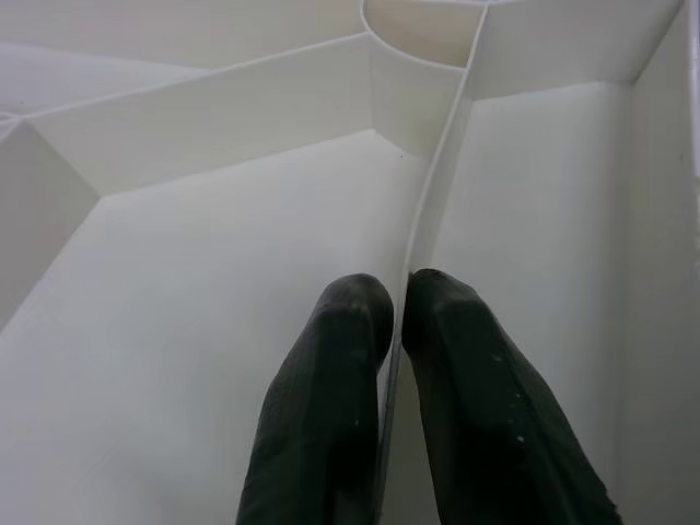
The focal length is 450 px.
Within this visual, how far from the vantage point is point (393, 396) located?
89mm

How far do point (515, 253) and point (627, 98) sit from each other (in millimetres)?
73

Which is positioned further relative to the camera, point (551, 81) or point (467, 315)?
point (551, 81)

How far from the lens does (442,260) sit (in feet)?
0.399

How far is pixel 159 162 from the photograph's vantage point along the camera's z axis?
16.6cm

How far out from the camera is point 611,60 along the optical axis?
142mm

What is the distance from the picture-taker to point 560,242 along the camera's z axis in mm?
122

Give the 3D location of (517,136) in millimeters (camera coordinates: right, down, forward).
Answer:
(54, -42, 145)

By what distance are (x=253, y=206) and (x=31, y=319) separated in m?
0.083

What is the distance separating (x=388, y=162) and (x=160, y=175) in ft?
0.288

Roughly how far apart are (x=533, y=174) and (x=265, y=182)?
0.296ft

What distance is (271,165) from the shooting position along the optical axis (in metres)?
0.163

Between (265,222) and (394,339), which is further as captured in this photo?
(265,222)

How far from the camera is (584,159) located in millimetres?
136

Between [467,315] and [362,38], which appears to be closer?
[467,315]

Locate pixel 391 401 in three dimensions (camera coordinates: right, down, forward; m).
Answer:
(0.007, 0.027, 0.087)

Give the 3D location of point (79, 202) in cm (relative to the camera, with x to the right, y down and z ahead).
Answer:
(-10.6, -2.4, 17.1)

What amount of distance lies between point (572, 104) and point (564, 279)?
0.227 feet

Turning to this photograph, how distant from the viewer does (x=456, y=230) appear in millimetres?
127

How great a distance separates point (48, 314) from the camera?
148mm

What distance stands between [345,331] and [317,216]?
0.268 ft
